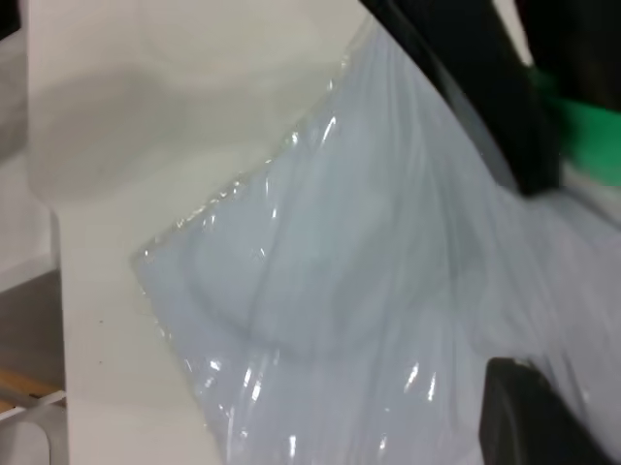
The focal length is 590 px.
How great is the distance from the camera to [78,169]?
432mm

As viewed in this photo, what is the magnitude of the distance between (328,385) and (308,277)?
5.9 cm

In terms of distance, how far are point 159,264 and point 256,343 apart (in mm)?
93

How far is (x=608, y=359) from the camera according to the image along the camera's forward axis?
0.236 metres

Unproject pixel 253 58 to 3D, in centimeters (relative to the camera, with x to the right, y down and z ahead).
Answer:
(-3.6, -12.7, 42.0)

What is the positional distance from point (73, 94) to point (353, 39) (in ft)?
0.761

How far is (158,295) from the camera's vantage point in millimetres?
356

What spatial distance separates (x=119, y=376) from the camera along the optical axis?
34.0 centimetres

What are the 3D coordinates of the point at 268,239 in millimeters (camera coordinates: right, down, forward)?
(-21, 1, 339)

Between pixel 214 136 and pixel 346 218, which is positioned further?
pixel 214 136

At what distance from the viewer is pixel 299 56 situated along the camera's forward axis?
40.5 cm

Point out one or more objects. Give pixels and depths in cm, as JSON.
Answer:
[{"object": "bag", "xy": [340, 292], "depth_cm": 30.7}]

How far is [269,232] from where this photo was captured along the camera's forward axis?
1.120 feet

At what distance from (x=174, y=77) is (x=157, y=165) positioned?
0.078 metres

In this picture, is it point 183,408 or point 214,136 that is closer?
point 183,408

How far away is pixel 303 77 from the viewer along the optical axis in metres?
0.394

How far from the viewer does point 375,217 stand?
0.318 m

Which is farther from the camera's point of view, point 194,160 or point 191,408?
point 194,160
